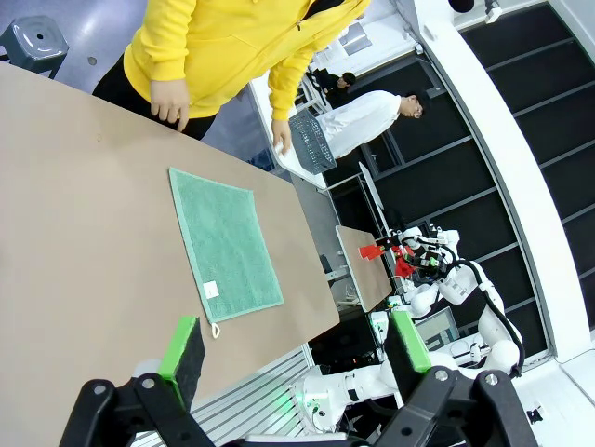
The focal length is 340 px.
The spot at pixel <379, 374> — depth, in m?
0.992 metres
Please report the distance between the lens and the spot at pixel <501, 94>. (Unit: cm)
335.0 centimetres
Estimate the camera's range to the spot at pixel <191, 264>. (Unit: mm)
652 millimetres
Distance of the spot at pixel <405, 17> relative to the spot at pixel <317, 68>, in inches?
55.9 inches
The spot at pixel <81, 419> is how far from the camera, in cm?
7.2 centimetres
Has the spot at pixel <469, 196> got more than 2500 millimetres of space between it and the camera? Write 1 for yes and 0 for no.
1
